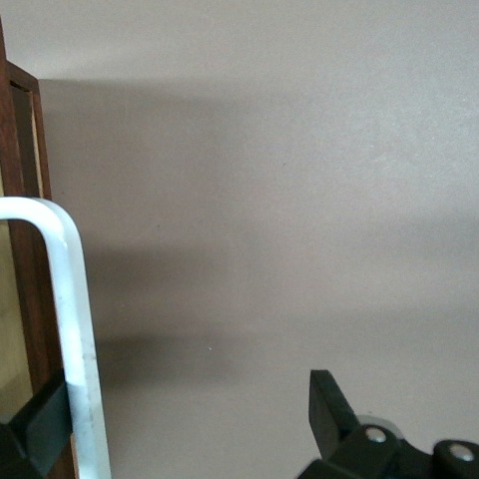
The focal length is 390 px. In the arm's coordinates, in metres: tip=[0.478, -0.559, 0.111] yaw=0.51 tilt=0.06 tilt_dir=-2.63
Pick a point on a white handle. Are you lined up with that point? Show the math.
White handle: pixel (58, 229)
Spot straight below the gripper: (215, 313)
Offset right in the image ~ -0.039 m
Offset up in the image ~ 0.071 m
Image right, in the arm's axes = (cos(yaw), sin(yaw)) = (cos(0.51), sin(0.51)) = (0.873, 0.488)
Image up, in the arm's axes = (-sin(yaw), cos(yaw)) = (-0.488, 0.873)
Move = offset right * image right + offset up * image up = -0.039 * (0.873, 0.488) + 0.071 * (-0.488, 0.873) = (-0.069, 0.043) m
Target = tip + move = (0.478, -0.559) + (-0.069, 0.043) = (0.409, -0.516) m
Distance to move = sqrt((-0.069)**2 + 0.043**2) = 0.081 m
Lined up (within 0.02 m)? 0.081 >= 0.02, so no
